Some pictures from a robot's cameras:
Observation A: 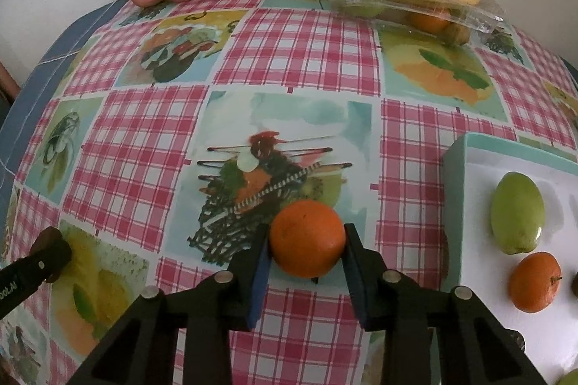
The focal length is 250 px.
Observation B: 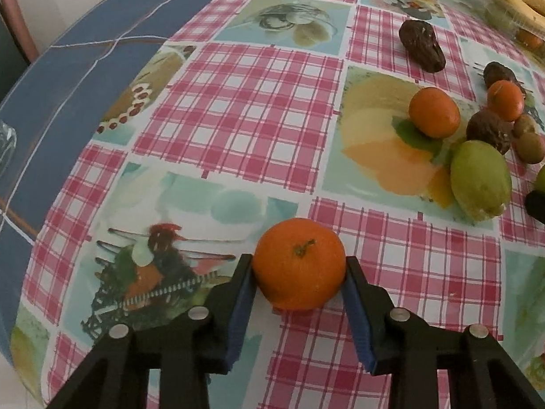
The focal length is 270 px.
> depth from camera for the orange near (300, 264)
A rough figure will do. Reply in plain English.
The depth of the orange near (300, 264) is 95 mm.
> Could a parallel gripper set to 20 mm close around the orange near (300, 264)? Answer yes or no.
No
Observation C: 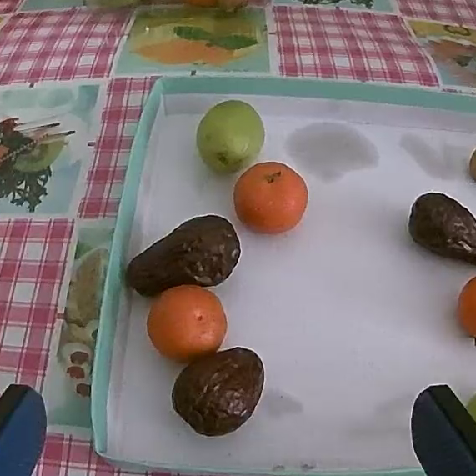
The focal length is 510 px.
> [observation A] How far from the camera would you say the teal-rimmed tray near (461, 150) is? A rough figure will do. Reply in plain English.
The depth of the teal-rimmed tray near (461, 150) is 110 mm.
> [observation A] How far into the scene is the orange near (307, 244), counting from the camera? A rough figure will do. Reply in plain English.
Along the camera's viewing axis, the orange near (307, 244) is 92 mm out.
